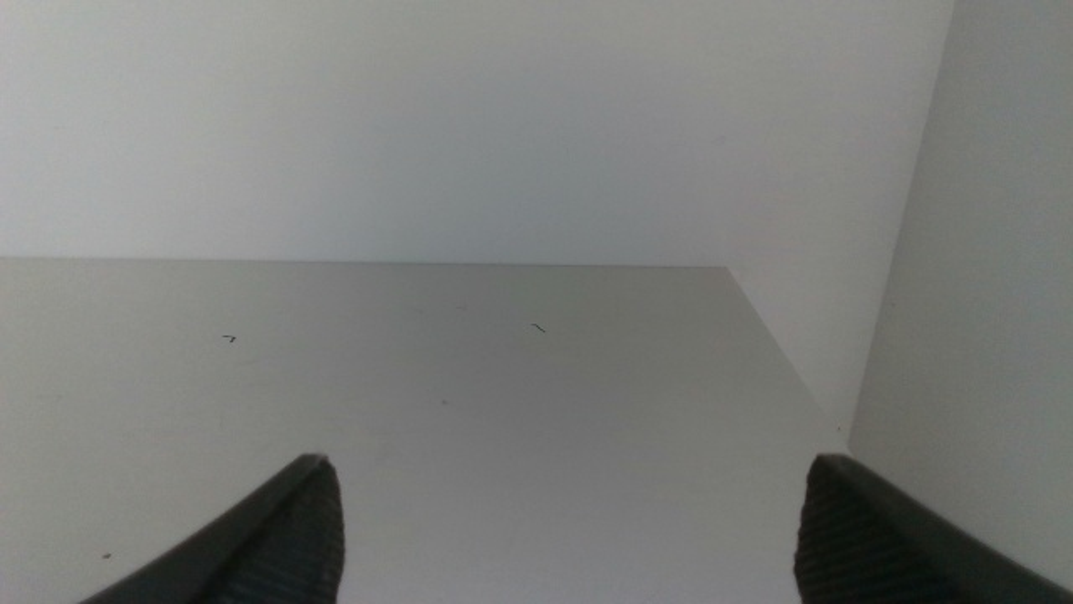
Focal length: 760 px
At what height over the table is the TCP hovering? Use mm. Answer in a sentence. I'd estimate 176 mm.
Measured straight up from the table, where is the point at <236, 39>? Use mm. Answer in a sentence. Its height is 185 mm.
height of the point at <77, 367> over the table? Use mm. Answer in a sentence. Its height is 0 mm.
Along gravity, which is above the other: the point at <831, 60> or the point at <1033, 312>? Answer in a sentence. It's the point at <831, 60>.
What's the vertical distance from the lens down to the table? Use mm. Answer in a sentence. It's 256 mm up.
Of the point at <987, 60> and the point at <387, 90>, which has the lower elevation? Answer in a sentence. The point at <387, 90> is lower.
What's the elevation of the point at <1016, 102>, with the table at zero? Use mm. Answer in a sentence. Its height is 167 mm.
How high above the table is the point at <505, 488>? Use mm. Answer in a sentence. It's 0 mm up.
